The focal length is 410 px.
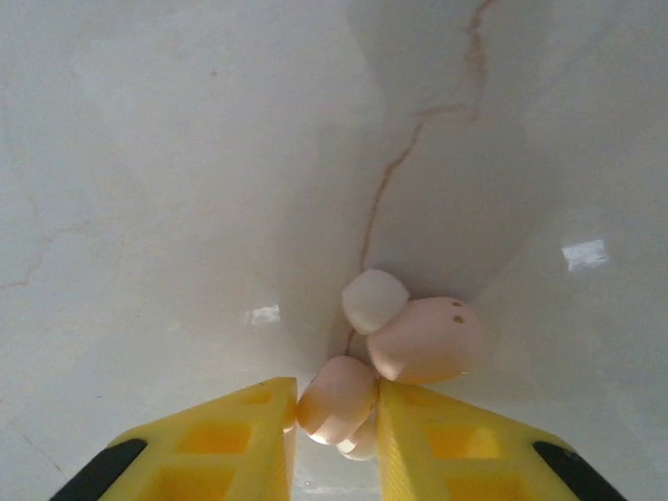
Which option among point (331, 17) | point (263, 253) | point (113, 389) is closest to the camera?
point (331, 17)

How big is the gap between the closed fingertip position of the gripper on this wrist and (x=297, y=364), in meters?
0.013

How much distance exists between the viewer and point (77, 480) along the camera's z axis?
5.4 centimetres

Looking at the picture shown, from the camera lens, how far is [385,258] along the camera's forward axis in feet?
0.263

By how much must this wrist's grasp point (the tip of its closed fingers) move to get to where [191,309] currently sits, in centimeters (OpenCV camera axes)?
(-3.5, -2.0, 0.4)

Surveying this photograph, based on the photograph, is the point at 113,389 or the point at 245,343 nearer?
the point at 245,343

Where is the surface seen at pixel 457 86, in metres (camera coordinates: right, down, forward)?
(0.020, -0.025, 0.063)

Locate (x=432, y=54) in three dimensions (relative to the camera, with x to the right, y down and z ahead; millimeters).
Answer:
(15, -30, 62)

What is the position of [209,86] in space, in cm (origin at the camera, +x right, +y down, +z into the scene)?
(-2.1, -2.9, 7.2)

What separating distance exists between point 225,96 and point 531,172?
0.054 metres

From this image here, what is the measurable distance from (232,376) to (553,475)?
2.99 inches

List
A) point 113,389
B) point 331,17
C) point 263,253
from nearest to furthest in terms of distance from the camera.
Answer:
point 331,17 → point 263,253 → point 113,389

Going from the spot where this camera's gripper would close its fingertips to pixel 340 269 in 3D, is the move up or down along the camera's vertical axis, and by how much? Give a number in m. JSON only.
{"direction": "up", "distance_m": 0.030}

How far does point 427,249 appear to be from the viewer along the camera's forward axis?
3.04 inches

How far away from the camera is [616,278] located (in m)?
0.072

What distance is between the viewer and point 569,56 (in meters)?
0.058

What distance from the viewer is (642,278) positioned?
0.071 metres

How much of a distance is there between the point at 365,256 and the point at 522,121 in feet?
0.118

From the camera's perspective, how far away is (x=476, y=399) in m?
0.092

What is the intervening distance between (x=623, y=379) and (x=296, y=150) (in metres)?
0.079

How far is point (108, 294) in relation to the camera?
0.335 ft

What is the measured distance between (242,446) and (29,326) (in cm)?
8.4

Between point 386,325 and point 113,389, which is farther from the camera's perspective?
point 113,389

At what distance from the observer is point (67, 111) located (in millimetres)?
80

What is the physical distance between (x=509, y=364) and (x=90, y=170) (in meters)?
0.097

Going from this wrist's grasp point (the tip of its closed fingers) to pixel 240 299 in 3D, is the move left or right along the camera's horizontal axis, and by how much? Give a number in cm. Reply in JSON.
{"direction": "left", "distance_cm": 2.2}

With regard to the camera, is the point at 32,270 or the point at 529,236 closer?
the point at 529,236
